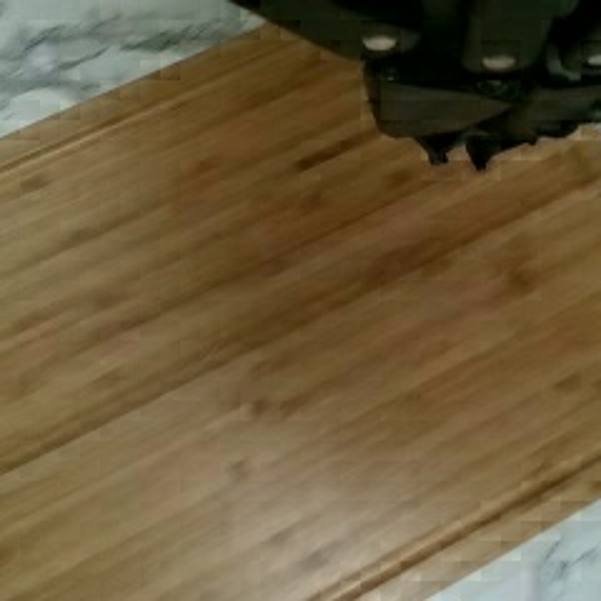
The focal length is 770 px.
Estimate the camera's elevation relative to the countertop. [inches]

15.2

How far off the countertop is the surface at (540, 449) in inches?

0.6

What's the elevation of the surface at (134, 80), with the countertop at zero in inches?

0.0

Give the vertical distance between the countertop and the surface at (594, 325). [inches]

0.7

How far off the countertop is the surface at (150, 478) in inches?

0.7

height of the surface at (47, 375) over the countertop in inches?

0.6

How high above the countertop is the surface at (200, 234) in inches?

0.7

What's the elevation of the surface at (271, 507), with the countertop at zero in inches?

0.6

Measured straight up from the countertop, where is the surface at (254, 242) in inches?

0.7

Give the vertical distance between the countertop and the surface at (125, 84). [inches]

0.0

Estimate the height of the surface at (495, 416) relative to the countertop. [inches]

0.7

